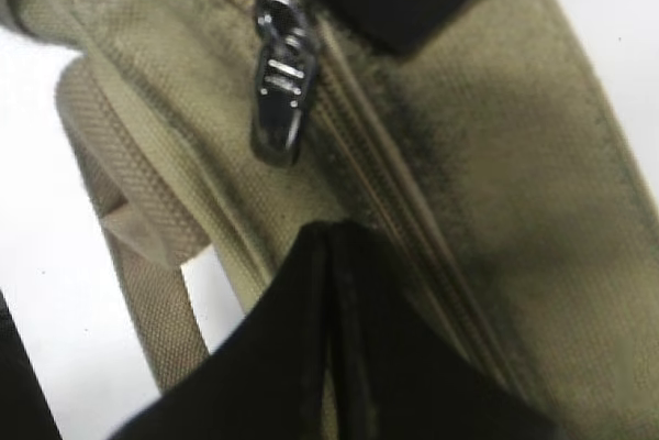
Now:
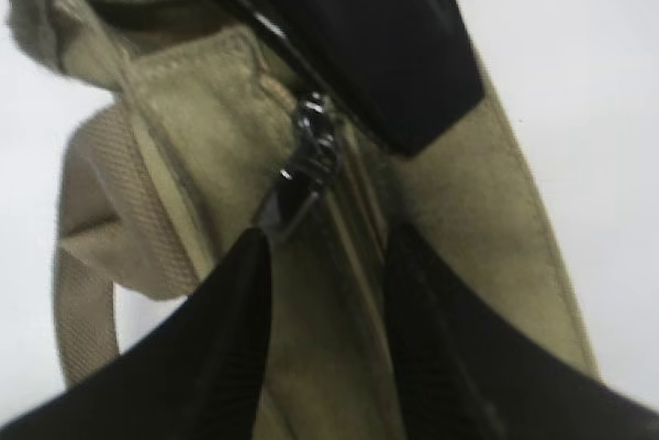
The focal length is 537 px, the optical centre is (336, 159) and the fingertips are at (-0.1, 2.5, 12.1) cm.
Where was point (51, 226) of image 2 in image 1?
[89, 206]
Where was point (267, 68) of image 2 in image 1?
out of view
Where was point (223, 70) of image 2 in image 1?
out of view
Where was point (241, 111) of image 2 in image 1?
[205, 28]
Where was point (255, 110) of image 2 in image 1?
[220, 24]
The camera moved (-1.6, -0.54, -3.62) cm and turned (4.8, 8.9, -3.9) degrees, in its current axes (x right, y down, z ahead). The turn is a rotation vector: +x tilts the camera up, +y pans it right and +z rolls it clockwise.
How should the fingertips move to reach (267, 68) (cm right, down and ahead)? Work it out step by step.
Match in image 1: out of view, so can't triangulate
Estimated depth ≈ 12.0 cm
Right of the camera = (x - centre x) * depth / focal length = (267 - 336) * 12.0 / 537 = -1.5 cm
Down from the camera = (y - centre y) * depth / focal length = (68 - 159) * 12.0 / 537 = -2.0 cm
From the fingertips = (right, down, depth) - fingertips = (-1.5, -2.0, 12.0) - (-0.1, 2.5, 12.1) = (-1.4, -4.5, -0.1) cm
If I closed now, would that point be between the fingertips? no
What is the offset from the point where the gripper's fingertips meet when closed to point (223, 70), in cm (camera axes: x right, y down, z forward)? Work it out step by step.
Match in image 1: out of view, so can't triangulate
Estimated depth ≈ 12.4 cm
Right of the camera = (x - centre x) * depth / focal length = (223 - 336) * 12.4 / 537 = -2.6 cm
Down from the camera = (y - centre y) * depth / focal length = (70 - 159) * 12.4 / 537 = -2.1 cm
From the fingertips = (right, down, depth) - fingertips = (-2.6, -2.1, 12.4) - (-0.1, 2.5, 12.1) = (-2.5, -4.6, 0.3) cm
If I closed now, would that point be between the fingertips? no
